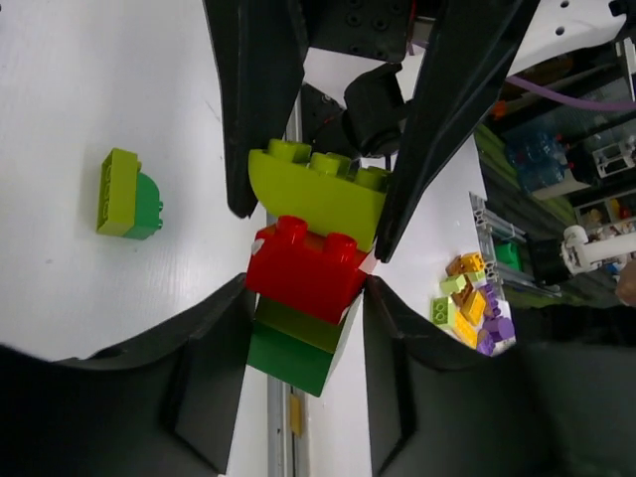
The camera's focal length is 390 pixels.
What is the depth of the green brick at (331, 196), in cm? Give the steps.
Actual size ≈ 4.6 cm
Edge pixels: (248, 170), (380, 212)
Size in the image = sqrt((380 - 248)^2 + (212 - 170)^2) = 139 px
Distance = focal length * actual size / size in the image = 390 * 4.6 / 139 = 12.9 cm
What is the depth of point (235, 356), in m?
0.118
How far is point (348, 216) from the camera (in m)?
0.123
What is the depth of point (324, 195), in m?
0.124
